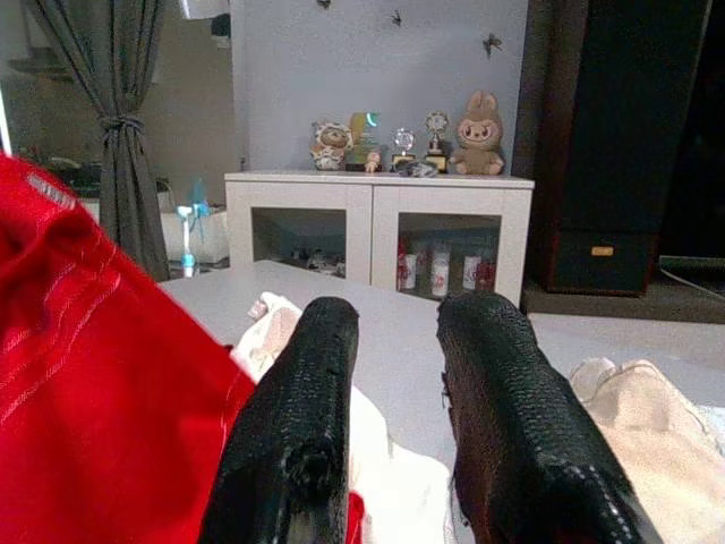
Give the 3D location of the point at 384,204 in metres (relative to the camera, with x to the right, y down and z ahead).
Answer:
(0.056, -0.152, 1.121)

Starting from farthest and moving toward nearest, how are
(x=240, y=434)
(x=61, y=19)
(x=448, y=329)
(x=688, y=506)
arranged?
(x=61, y=19), (x=688, y=506), (x=448, y=329), (x=240, y=434)

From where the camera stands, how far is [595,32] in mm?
1014

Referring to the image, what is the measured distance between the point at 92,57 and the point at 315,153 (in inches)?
29.07

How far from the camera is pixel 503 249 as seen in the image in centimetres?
111.8

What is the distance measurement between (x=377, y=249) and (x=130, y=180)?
0.86 m

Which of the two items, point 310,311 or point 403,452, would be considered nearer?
point 310,311

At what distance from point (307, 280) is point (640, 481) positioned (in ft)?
2.25

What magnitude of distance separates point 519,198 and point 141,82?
118.6 centimetres

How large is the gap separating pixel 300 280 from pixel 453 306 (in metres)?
0.82

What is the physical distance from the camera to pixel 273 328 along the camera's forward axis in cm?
41.2

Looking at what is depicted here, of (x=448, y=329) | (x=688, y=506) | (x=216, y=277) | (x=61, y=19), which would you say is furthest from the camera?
(x=61, y=19)

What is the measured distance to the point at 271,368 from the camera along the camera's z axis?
0.07 meters

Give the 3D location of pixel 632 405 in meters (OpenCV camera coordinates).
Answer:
(0.204, 0.104, 0.344)

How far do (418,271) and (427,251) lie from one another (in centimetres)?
6.3

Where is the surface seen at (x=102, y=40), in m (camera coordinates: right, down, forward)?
(-0.771, -0.674, 1.362)

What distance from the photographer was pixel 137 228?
1.47m

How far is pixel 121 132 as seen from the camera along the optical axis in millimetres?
1435

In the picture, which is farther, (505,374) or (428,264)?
(428,264)

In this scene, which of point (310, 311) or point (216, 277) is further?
point (216, 277)

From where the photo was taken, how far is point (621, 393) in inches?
14.06

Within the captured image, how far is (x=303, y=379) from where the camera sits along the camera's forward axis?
0.224 ft

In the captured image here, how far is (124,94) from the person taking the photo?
1428 millimetres
